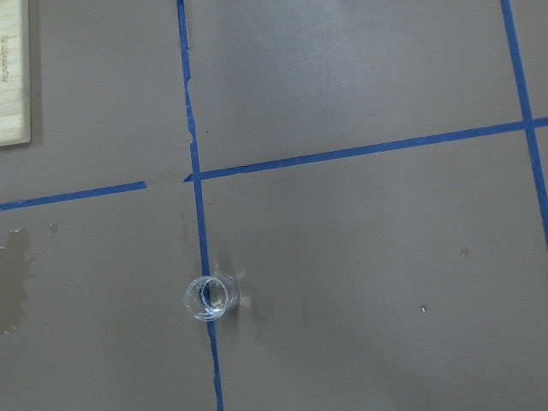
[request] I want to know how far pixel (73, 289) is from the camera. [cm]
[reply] 53.0 cm
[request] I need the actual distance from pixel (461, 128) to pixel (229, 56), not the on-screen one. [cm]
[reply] 30.3 cm
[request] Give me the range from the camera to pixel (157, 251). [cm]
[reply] 51.5 cm
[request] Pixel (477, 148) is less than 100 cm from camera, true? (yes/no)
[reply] yes
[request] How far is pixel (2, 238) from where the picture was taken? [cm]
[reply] 55.4 cm
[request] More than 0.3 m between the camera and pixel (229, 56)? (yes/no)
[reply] yes
